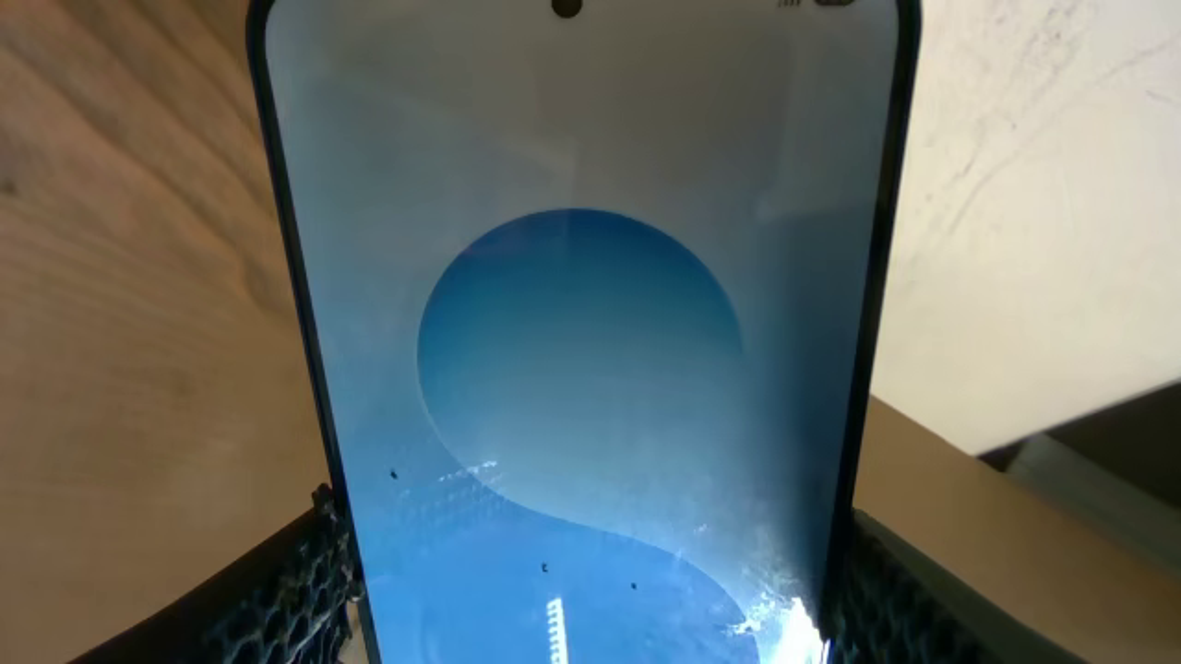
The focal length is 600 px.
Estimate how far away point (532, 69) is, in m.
0.066
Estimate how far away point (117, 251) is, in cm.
15.7
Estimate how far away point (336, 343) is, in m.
0.078
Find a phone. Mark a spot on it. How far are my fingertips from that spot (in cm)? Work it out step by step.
Where the fingertips would meet: pixel (589, 544), depth: about 9.5 cm
Phone: pixel (584, 176), depth: about 6.9 cm
Forward = object depth - fingertip depth = 6.9 - 9.5 = -2.6 cm
Right of the fingertips: about 0.0 cm
Down from the fingertips: about -5.2 cm
Distance = sqrt(forward^2 + right^2 + down^2) = sqrt((-2.6)^2 + 0.0^2 + (-5.2)^2) = 5.8 cm
